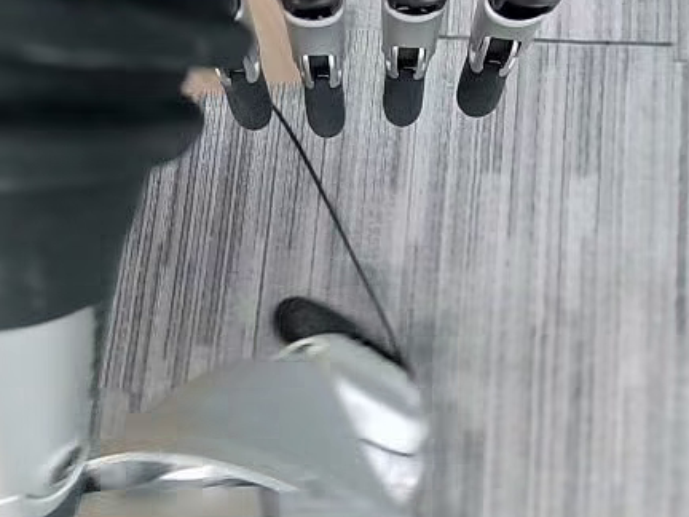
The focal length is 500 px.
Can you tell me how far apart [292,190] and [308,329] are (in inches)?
6.99

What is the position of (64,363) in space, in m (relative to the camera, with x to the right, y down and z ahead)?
(-0.040, 0.015, 0.071)

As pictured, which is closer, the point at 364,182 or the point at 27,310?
the point at 27,310

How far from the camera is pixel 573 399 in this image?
2.030 ft

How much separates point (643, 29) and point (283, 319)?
57.2 centimetres

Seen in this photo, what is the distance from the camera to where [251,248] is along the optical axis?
0.636m

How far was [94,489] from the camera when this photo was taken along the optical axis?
5.97 inches

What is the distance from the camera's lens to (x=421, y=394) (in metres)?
0.622

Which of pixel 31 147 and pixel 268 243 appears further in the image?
pixel 268 243

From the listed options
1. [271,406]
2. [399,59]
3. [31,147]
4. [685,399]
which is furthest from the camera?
[685,399]

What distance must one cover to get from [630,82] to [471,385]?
1.374 ft

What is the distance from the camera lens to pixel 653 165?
2.079 ft

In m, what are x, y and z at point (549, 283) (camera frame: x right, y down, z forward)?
(0.243, 0.028, 0.627)

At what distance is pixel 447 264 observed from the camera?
2.070 ft

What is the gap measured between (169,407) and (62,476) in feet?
0.369

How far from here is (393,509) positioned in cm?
18.9

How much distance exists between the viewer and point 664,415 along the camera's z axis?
0.616 m

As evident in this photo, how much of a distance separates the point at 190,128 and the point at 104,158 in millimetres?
16

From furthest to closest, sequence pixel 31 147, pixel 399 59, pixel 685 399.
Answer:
pixel 685 399, pixel 399 59, pixel 31 147

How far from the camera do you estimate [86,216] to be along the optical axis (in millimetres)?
61

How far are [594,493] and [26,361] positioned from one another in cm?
68.3

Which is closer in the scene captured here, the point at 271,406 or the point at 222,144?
the point at 271,406

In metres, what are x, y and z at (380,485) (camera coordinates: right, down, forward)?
(0.014, 0.090, 0.207)
